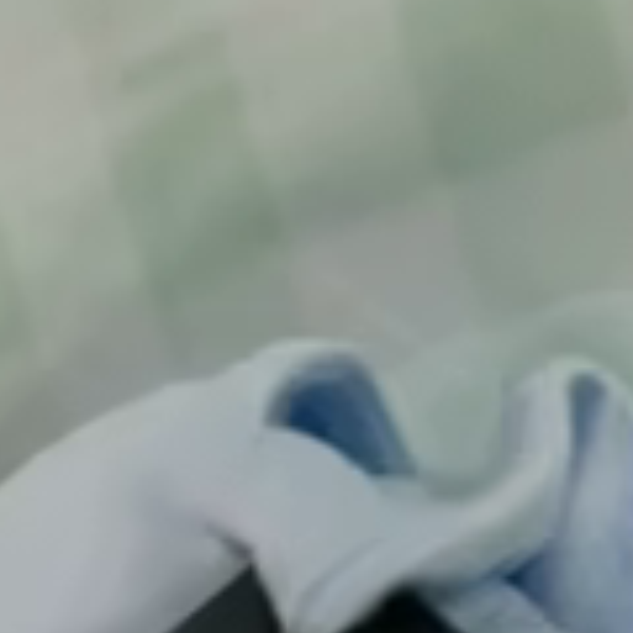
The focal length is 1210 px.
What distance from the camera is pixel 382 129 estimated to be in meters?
0.248

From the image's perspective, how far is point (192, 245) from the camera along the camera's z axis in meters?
0.275

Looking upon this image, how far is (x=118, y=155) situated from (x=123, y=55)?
0.90 inches

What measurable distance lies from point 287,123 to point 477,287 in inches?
2.19

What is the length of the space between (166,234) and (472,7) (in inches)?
3.43

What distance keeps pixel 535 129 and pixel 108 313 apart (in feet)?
0.372

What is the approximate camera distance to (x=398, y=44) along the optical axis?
24.5cm

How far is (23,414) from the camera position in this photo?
0.304m

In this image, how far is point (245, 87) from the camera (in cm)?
26.5

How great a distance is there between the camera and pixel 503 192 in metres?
0.236

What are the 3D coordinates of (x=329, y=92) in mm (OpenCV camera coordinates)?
(3, -47, 254)

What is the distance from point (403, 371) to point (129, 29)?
10.3cm

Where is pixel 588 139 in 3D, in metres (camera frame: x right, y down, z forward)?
(0.050, -0.033, 0.226)

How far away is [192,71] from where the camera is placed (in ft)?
0.890

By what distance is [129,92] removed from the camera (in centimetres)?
28.1

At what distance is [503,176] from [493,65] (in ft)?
0.070

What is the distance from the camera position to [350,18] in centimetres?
25.0

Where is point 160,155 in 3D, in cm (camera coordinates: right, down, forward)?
(-3.6, -3.7, 27.7)
